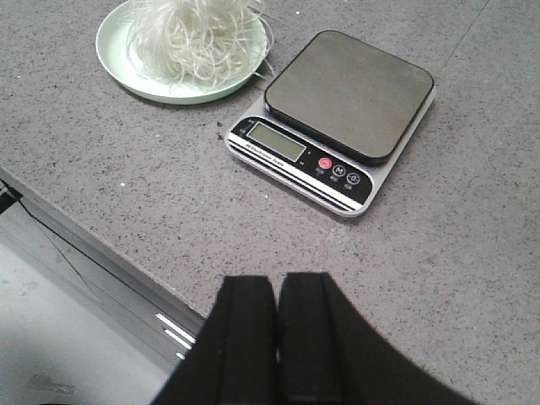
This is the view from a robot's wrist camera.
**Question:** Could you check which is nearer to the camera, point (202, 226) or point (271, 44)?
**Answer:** point (202, 226)

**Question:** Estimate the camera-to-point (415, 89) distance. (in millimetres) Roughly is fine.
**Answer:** 419 mm

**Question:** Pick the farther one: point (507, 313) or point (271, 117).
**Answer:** point (271, 117)

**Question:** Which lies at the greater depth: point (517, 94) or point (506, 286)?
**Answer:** point (517, 94)

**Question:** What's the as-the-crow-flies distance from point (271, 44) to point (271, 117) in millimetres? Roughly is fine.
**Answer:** 138 mm

